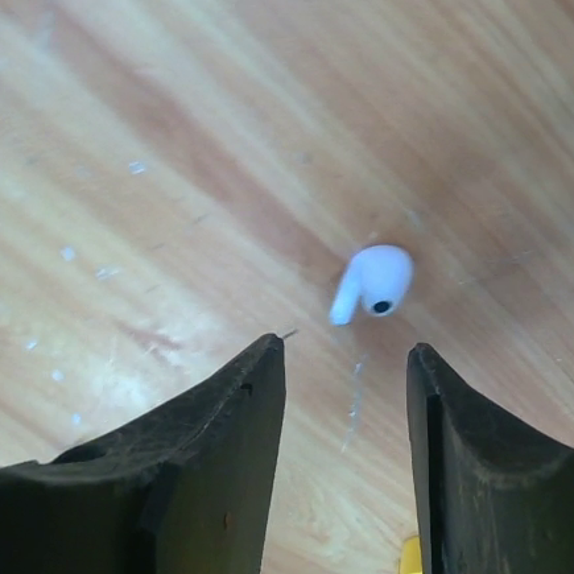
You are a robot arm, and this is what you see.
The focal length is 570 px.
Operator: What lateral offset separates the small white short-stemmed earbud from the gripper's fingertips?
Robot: 0.008 m right
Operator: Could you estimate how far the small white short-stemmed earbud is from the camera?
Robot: 0.151 m
